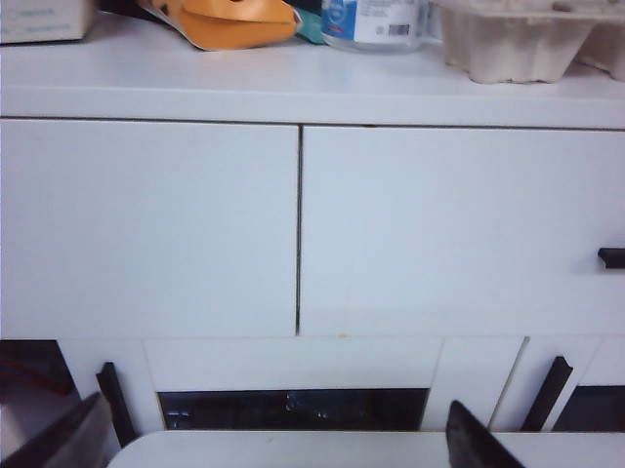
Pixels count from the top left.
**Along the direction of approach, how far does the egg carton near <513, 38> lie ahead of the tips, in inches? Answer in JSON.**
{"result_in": 9.1}

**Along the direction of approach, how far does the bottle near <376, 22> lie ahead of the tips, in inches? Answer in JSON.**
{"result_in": 11.7}

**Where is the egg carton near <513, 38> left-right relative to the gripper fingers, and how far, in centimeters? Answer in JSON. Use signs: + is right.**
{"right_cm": 12.1}

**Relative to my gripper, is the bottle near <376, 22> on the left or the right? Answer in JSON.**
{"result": "right"}

